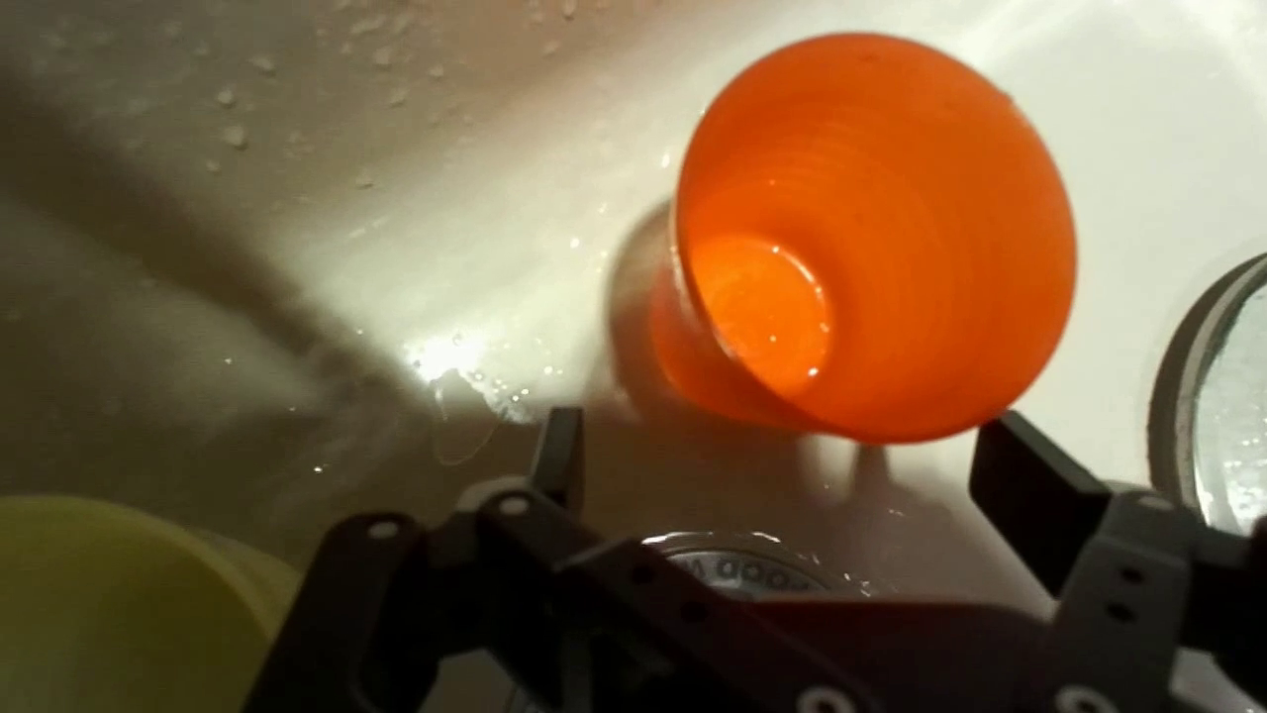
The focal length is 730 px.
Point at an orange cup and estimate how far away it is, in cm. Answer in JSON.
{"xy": [892, 247], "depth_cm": 18.0}
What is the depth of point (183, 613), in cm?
16.4
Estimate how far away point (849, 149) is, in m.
0.166
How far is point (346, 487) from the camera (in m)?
0.182
